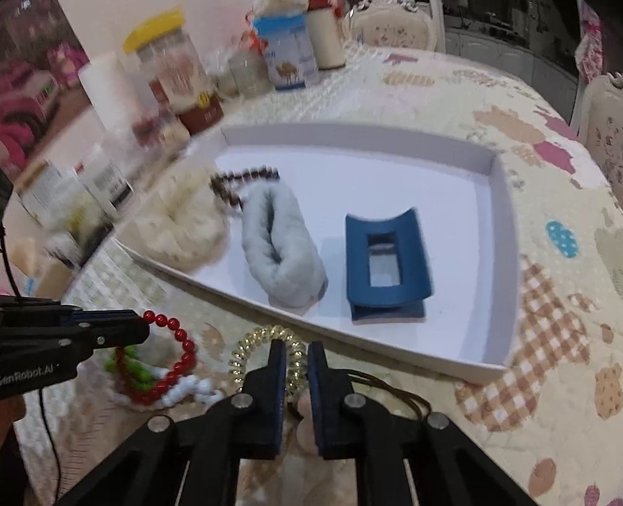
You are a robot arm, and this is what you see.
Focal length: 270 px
> Can you tell if the surface at x=169, y=294 is closer to the camera than the surface at x=321, y=443? Answer yes or no.
No
> What depth does the camera see the surface at x=293, y=85 at? Roughly is fine.
459 mm
> Taking depth into account, what's the distance between the surface at x=169, y=294 and the surface at x=321, y=443? Roughly is fine.
193 mm
